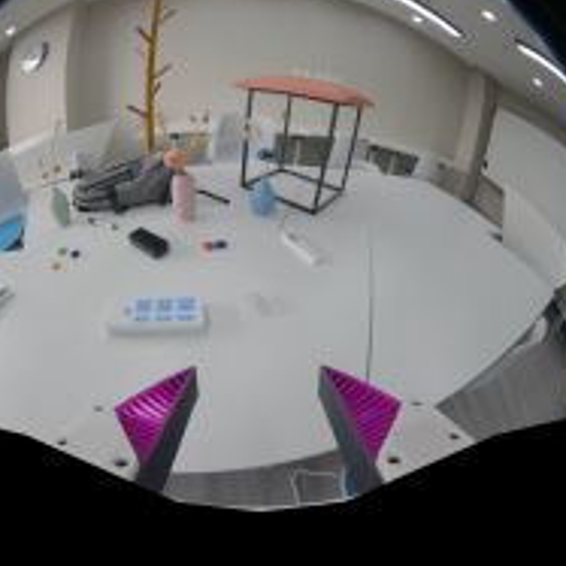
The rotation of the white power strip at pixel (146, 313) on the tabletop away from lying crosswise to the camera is 13 deg.
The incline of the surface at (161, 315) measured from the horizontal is 2 deg.
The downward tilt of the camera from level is 42 deg.
